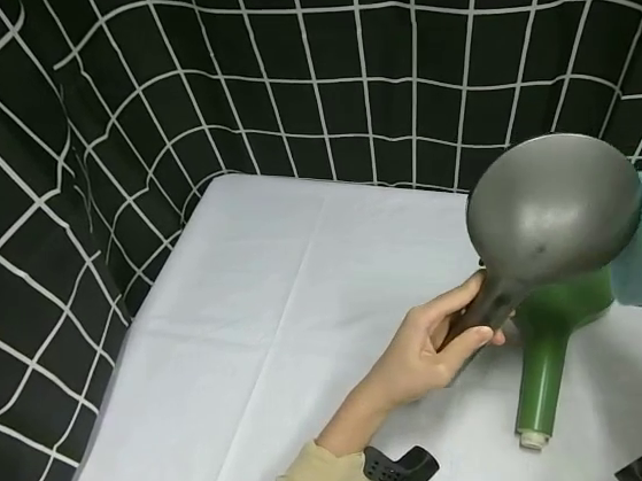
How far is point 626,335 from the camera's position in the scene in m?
0.521

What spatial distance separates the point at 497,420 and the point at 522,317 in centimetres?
11.1

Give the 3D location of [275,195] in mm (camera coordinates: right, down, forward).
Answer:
(-58, -64, 719)

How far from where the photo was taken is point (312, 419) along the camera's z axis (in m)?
0.506

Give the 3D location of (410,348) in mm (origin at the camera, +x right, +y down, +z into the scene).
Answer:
(66, 88, 395)

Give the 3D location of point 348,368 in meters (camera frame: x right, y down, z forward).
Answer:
(0.028, 0.143, 0.540)

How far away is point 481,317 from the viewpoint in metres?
0.406

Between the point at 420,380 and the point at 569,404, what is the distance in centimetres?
19.0

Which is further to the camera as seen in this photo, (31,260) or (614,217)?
(31,260)

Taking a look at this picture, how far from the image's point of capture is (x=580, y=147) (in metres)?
0.354

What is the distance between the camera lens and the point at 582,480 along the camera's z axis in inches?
17.11

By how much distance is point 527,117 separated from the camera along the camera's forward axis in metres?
0.566

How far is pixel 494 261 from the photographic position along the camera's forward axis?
0.384 metres

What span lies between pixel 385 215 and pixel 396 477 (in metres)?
0.362

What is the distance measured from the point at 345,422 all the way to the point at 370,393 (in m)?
0.031

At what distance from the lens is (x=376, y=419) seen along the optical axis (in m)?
0.395

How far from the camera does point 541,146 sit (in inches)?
14.05

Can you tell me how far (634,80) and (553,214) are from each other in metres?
0.234

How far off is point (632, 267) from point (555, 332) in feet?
0.477
